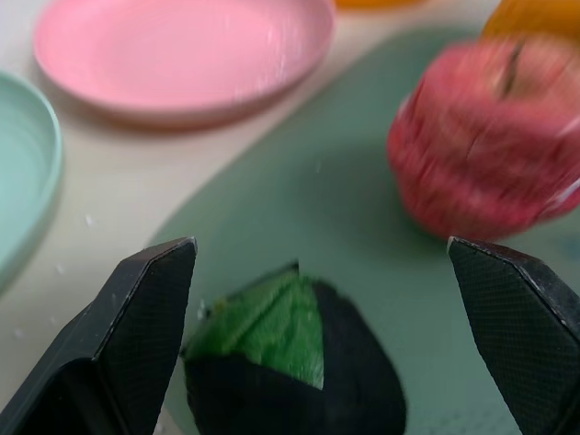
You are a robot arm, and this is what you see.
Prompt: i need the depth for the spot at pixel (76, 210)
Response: 7.0 inches.

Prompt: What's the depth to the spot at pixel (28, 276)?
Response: 6.2 inches.

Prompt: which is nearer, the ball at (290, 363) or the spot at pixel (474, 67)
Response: The ball at (290, 363).

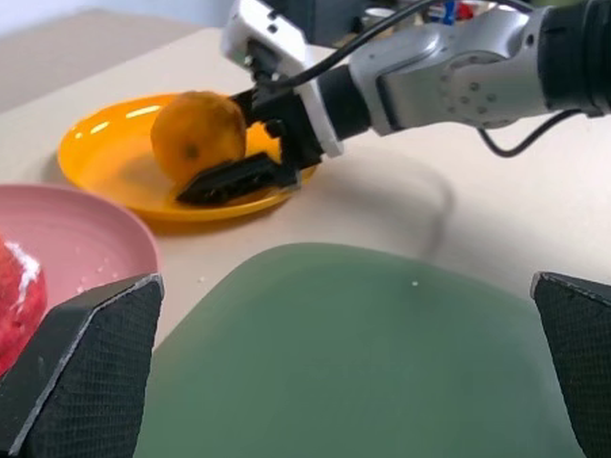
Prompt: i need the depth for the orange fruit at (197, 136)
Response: 14.3 inches.

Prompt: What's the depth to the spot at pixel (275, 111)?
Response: 14.0 inches.

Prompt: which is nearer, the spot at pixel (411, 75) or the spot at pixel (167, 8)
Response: The spot at pixel (411, 75).

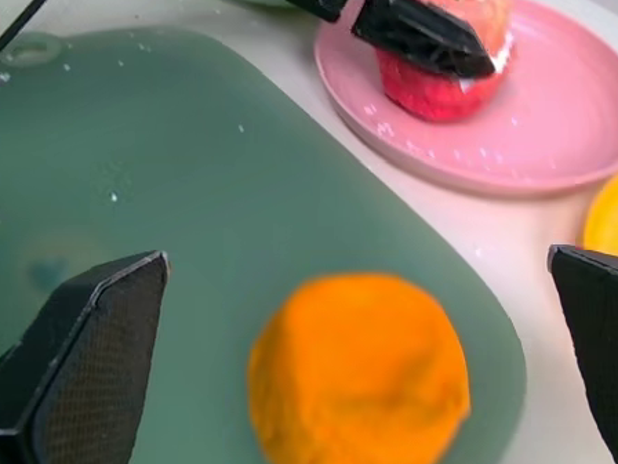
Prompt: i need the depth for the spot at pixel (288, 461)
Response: 6.2 inches.

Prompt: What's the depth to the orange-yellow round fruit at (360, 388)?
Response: 5.9 inches.

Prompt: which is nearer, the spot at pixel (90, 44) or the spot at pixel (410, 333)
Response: The spot at pixel (410, 333).

